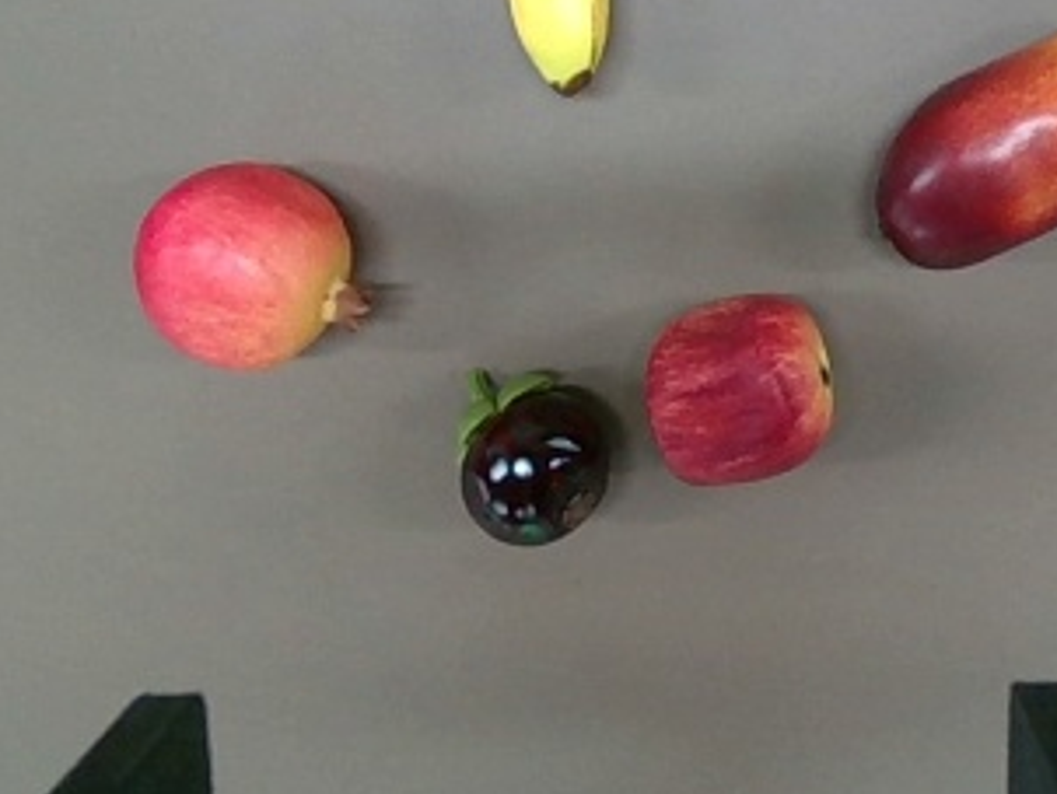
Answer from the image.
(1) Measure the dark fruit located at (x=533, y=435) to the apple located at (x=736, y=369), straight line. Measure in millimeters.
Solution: 85 millimeters.
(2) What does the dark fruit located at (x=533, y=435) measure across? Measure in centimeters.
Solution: 5.5 centimeters.
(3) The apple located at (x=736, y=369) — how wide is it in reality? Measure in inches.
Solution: 2.8 inches.
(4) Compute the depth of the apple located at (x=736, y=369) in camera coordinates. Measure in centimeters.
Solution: 49.5 centimeters.
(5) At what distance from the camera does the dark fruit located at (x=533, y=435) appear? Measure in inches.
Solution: 20.4 inches.
